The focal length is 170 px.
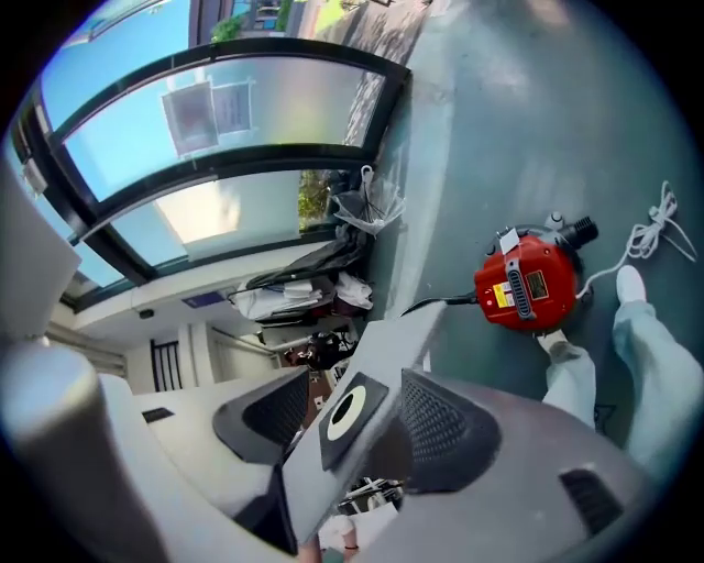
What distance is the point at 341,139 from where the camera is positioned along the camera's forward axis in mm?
955

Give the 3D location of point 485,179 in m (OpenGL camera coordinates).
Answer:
(0.592, 0.488, -0.548)

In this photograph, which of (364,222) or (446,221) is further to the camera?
(364,222)

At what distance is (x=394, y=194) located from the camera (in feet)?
3.691

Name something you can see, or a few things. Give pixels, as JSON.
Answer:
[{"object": "bag", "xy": [330, 473]}]

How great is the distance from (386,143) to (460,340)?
145.8 centimetres

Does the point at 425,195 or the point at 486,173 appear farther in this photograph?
the point at 425,195

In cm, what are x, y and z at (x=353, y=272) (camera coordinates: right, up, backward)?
(0.4, 17.9, -181.0)

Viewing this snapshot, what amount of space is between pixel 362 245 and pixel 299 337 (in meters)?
2.201

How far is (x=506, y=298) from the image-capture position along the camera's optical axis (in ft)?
1.063

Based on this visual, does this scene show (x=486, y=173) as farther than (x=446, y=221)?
No

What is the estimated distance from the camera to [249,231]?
1422 millimetres

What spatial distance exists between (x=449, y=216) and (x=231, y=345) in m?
4.380

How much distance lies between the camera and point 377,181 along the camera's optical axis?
125.0cm

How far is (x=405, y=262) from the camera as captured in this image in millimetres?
1225

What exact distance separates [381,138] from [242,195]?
1.171 m

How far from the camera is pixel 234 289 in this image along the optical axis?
1550mm

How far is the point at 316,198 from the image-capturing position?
1.537 meters
